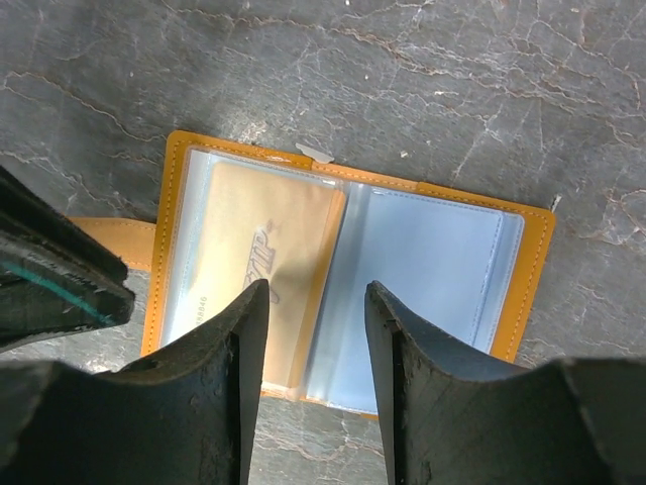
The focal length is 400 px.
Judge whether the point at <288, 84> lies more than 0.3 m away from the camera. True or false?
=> False.
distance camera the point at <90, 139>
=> 0.167 m.
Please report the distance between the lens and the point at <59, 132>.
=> 0.167 m.
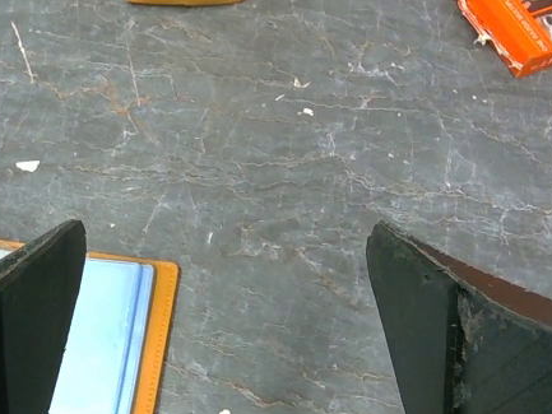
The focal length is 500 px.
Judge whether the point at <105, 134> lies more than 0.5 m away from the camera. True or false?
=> False.
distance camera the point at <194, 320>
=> 0.302 m.
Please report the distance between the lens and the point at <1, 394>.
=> 0.094 m.
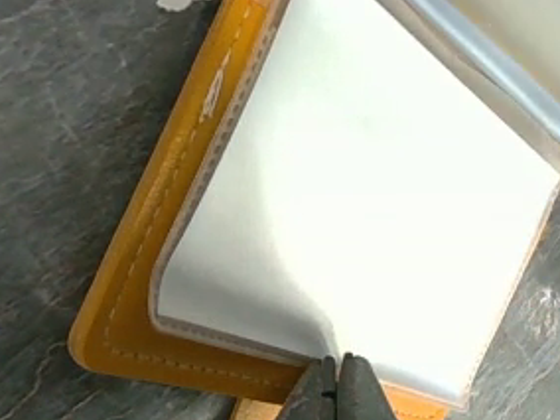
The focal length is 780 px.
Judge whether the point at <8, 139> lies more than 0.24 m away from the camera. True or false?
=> False.
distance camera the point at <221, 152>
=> 0.119 m.
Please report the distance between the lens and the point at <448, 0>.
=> 0.137 m.
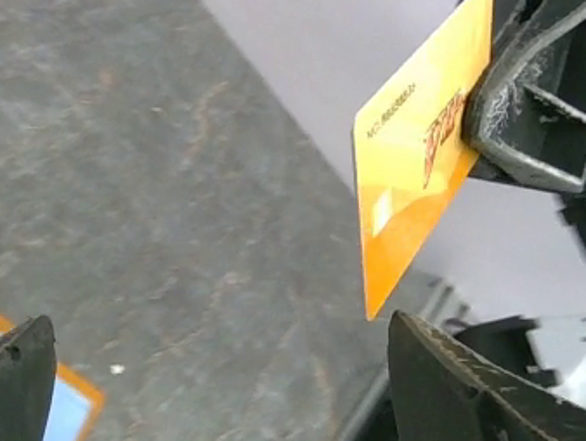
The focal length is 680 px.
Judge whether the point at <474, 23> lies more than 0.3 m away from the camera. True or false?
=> False.
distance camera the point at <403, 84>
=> 0.153 m.
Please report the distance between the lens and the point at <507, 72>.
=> 0.196 m.
